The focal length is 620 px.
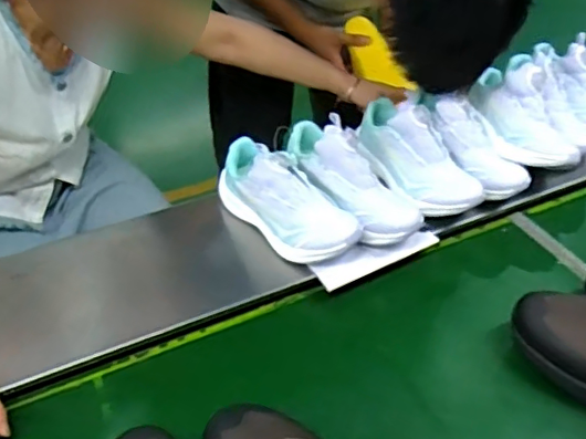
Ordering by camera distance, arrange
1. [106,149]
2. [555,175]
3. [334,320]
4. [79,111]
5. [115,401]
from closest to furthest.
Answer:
[115,401] → [334,320] → [79,111] → [555,175] → [106,149]

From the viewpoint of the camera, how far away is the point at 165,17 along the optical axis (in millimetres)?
988

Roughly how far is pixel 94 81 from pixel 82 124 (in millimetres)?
71

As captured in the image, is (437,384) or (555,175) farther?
(555,175)

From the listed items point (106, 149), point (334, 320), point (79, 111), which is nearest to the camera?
point (334, 320)

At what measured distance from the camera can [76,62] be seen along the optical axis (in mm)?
873

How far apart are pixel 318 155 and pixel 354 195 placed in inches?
2.93

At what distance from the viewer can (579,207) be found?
98.8 centimetres

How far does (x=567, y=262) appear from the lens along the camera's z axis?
908 mm

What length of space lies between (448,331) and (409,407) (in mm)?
133

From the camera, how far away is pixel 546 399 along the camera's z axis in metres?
0.73

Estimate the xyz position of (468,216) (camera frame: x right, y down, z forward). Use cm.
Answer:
(26.5, -0.5, 93.7)

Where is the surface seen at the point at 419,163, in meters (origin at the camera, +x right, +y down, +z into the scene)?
(0.186, -0.083, 0.907)

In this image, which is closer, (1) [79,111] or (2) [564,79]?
(1) [79,111]

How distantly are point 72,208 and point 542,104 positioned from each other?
2.577 ft

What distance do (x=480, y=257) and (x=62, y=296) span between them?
610 mm

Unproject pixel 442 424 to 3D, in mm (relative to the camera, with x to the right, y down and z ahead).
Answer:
(173, 236, 723)

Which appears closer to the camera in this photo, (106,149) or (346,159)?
(346,159)

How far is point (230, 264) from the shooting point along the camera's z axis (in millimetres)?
967

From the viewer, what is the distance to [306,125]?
3.059 feet

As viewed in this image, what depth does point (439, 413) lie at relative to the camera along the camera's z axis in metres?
0.73

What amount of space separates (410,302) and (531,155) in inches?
11.46

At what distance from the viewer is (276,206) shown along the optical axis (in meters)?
0.83
